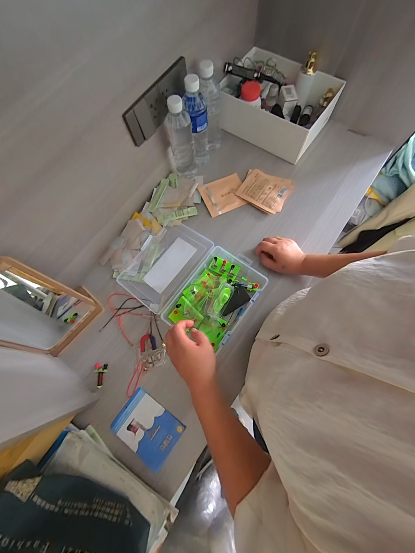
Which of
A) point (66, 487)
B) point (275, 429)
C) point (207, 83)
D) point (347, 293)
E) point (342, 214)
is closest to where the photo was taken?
point (275, 429)

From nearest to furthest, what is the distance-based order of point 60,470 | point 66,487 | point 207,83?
point 66,487, point 60,470, point 207,83

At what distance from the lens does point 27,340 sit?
19.97 inches

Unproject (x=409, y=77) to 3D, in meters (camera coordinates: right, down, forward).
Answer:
(0.510, -0.504, 0.566)

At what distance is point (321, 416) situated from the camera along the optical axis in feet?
0.637

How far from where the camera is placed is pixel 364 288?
0.785 feet

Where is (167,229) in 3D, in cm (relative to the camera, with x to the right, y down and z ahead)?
(-11.1, -13.1, 62.4)

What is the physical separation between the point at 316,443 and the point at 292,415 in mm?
29

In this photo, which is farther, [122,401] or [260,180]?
[260,180]

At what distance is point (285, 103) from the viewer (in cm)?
60.9

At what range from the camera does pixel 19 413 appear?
0.339 metres

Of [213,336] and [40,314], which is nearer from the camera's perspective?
[213,336]

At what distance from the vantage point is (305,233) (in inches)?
24.23

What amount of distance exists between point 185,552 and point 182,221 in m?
0.873

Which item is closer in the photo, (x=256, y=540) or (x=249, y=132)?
(x=256, y=540)

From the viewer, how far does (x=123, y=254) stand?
2.009 ft

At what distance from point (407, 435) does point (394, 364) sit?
51mm

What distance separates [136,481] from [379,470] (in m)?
0.489

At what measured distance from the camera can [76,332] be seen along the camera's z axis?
553 mm

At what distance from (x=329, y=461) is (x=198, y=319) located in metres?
0.367

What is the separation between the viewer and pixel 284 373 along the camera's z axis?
24.7cm

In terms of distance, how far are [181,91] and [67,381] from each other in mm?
709

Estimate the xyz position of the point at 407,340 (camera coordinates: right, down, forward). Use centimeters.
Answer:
(16.7, 5.3, 18.7)
